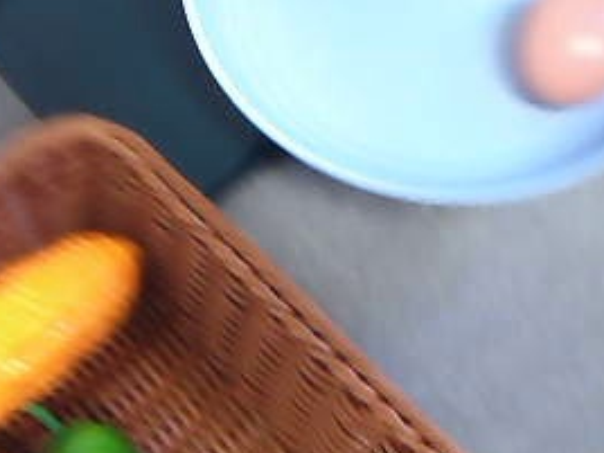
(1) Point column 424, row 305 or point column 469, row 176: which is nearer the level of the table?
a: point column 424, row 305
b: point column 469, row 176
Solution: a: point column 424, row 305
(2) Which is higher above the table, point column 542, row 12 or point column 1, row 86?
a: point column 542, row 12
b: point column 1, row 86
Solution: a: point column 542, row 12
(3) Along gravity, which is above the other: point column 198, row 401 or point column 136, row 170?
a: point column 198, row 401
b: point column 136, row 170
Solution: b: point column 136, row 170
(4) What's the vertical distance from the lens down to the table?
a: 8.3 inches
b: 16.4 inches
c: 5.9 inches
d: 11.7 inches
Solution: b: 16.4 inches
